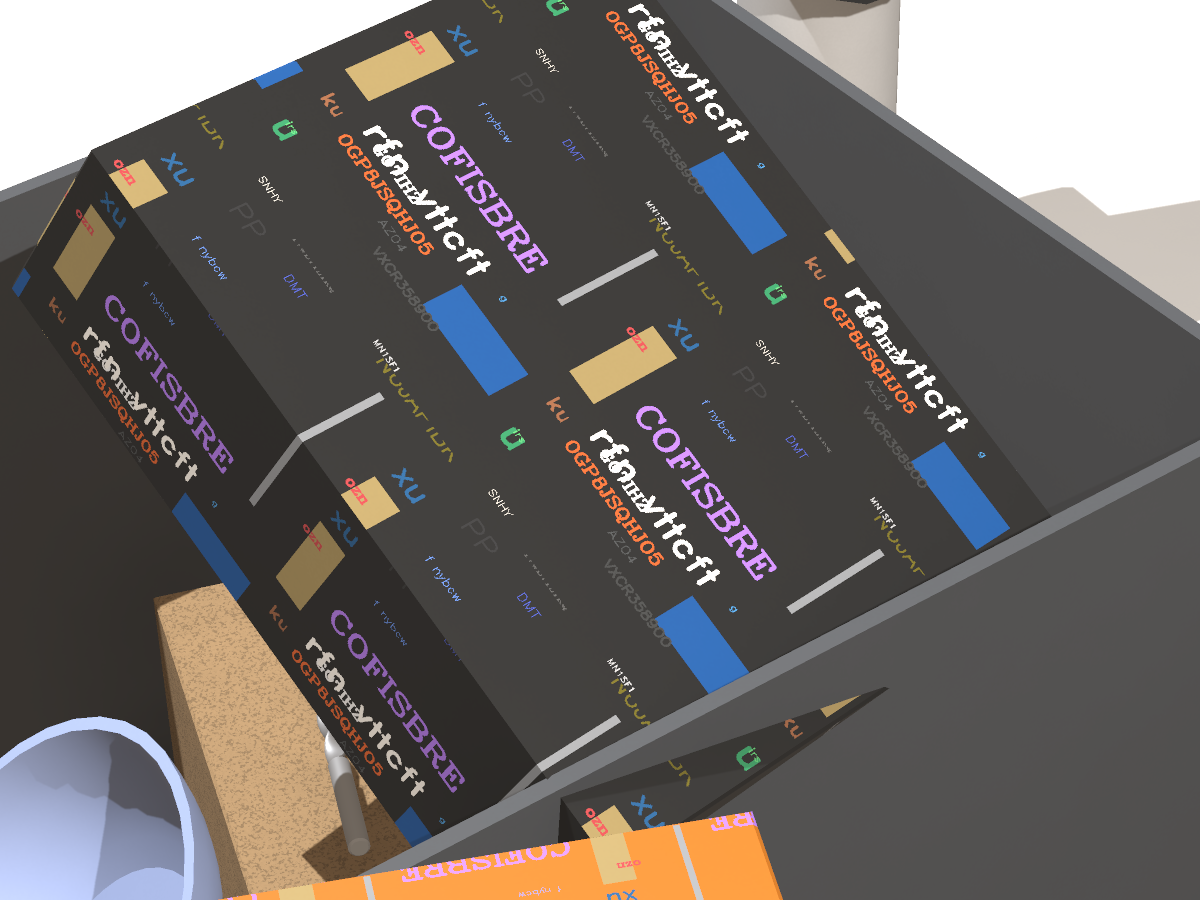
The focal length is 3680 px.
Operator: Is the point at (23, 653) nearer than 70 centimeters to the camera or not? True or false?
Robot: False.
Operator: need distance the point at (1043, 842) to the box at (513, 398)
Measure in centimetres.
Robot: Around 18.1 centimeters.
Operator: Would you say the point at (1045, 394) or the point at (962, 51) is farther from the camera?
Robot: The point at (962, 51).
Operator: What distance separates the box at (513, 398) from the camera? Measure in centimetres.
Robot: Around 80.0 centimeters.
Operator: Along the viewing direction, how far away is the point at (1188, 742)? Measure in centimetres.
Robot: Around 89.6 centimeters.
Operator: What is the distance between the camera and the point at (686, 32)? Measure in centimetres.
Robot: Around 100.6 centimeters.
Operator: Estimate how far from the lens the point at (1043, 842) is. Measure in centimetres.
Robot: Around 87.9 centimeters.
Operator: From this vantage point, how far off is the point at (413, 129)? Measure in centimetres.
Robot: Around 82.4 centimeters.
